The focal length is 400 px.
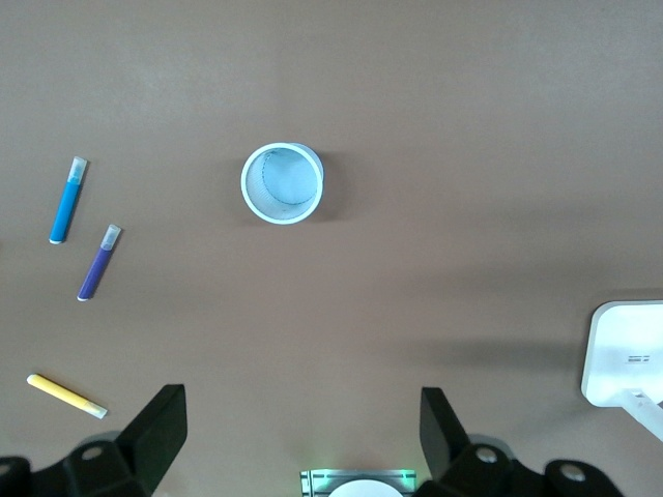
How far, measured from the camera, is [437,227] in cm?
54.7

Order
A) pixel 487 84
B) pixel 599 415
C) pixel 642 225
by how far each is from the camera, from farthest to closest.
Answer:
pixel 599 415, pixel 642 225, pixel 487 84

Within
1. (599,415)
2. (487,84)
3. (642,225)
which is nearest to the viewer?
(487,84)

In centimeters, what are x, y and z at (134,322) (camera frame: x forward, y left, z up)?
(61.3, 30.8, -11.2)

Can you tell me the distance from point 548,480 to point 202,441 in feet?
2.274

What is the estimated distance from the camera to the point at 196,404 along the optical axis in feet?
2.140

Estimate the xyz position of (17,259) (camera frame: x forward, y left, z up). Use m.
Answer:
(0.592, 0.473, -0.014)

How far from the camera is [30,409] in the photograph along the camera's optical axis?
0.672 metres

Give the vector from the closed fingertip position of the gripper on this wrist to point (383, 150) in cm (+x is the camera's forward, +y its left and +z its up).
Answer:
(35.7, -7.5, 18.9)

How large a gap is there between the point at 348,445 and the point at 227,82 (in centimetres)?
58.1

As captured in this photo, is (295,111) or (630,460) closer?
(295,111)

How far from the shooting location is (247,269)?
0.578 meters

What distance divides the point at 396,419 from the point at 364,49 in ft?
1.786

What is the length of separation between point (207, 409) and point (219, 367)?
0.086m

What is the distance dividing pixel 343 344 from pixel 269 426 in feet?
0.647

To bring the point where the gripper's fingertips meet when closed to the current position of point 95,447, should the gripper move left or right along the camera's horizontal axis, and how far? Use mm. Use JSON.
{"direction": "left", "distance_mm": 54}

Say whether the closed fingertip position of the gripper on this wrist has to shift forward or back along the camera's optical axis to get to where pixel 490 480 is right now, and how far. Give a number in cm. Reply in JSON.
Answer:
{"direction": "back", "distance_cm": 6.9}

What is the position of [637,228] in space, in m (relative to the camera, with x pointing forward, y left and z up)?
(0.534, -0.408, 0.029)

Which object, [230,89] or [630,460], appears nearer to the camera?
[230,89]

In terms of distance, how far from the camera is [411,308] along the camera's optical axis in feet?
1.914

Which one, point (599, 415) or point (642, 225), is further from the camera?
point (599, 415)

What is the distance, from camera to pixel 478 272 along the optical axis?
1.846ft

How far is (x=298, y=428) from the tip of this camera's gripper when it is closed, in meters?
0.546

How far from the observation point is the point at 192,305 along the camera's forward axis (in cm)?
60.0

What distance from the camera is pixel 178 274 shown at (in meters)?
0.586

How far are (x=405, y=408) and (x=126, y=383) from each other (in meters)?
0.452

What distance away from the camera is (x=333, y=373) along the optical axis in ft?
2.040
